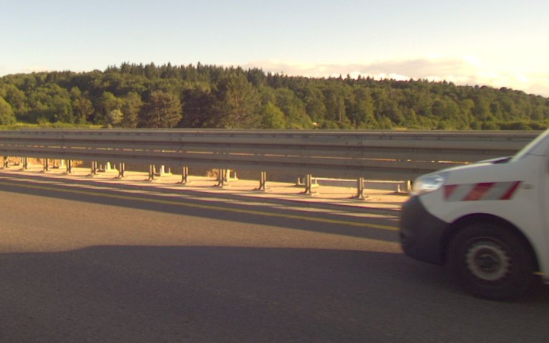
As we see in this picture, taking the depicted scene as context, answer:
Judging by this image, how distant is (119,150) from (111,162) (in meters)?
0.34

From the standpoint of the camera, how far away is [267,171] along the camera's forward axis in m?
11.1

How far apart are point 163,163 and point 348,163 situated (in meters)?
4.23

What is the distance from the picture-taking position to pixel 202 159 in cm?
1189

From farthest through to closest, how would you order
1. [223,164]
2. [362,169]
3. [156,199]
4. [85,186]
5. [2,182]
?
[2,182], [85,186], [223,164], [156,199], [362,169]

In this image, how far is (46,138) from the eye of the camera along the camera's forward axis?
14.7 meters

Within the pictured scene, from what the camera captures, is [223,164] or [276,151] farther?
[223,164]

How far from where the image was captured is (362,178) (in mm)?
10138

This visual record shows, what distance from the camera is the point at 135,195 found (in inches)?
448

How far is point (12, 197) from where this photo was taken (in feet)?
35.9

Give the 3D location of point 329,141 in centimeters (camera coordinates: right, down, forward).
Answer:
(93, -52, 1036)

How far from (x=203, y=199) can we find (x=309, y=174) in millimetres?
1999

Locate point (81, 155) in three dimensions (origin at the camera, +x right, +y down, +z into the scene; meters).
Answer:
(-4.73, -0.35, 13.99)

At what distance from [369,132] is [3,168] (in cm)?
1186

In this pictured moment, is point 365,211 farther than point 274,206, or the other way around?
point 274,206

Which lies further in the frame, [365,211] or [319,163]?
[319,163]

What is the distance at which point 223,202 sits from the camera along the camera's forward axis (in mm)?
10633

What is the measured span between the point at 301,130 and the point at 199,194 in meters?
2.44

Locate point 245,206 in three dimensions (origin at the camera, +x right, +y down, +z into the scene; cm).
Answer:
(-50, 57, 1012)

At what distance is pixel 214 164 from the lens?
11.8m

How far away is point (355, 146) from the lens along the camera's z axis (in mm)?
10185

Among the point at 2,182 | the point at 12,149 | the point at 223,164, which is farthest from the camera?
the point at 12,149

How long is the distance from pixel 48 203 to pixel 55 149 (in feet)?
15.0
